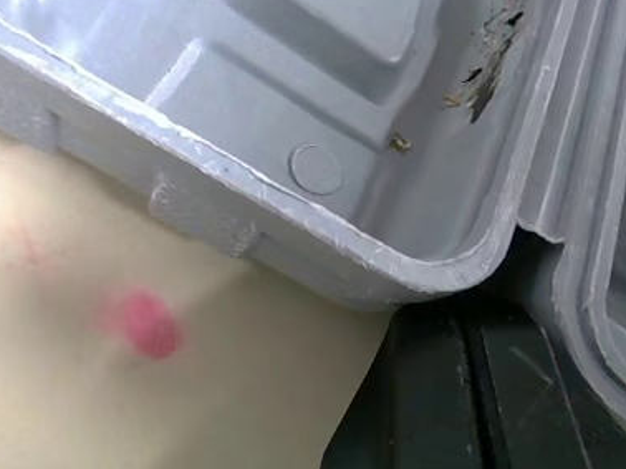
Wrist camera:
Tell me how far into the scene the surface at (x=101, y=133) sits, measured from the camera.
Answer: ~0.075 metres
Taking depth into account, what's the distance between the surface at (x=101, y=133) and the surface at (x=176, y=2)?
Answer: ~0.031 metres
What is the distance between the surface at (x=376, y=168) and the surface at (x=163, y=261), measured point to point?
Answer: ~0.035 metres
